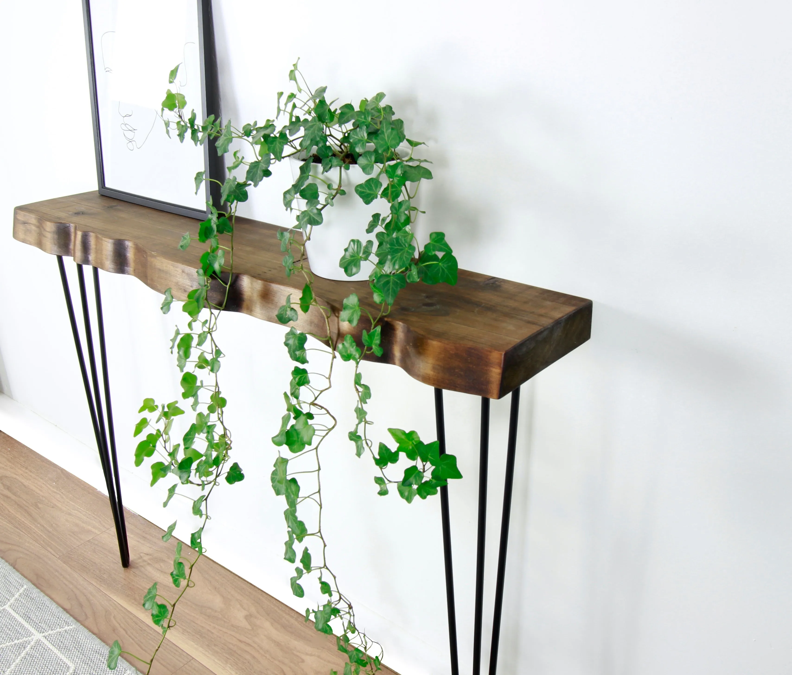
Operator: Work out how long the black metal rod near (97, 405) is.
(A) 1.1 feet
(B) 2.2 feet
Robot: (B)
Operator: what is distance of the black hairpin leg near (96, 396) to the camera
(A) 7.6 feet
(B) 14.2 feet
(C) 4.1 feet
(D) 2.2 feet
Robot: (A)
Operator: Does the width of the white plant pot exceed 0.3 feet?
(A) No
(B) Yes
Robot: (B)
Operator: Let me know the length of the black hairpin leg near (96, 396).
(A) 2.2 feet
(B) 3.4 feet
(C) 5.4 feet
(D) 8.3 feet
Robot: (A)
Operator: Determine the distance from the white plant pot near (339, 222) to the live edge wood tabletop near (413, 330).
(A) 1.6 feet
(B) 0.7 feet
Robot: (B)
Operator: How far off is the black metal rod near (97, 405) from whoever took this picture?
(A) 7.6 feet
(B) 5.0 feet
Robot: (A)
